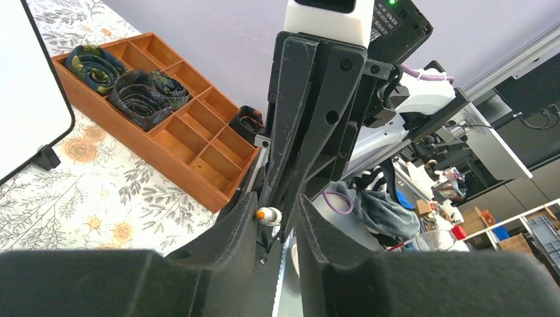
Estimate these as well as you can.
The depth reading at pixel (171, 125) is 52.2 centimeters.
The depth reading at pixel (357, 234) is 78.0 centimeters.
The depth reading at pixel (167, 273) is 3.7 centimeters.
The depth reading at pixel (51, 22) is 51.9 centimeters.
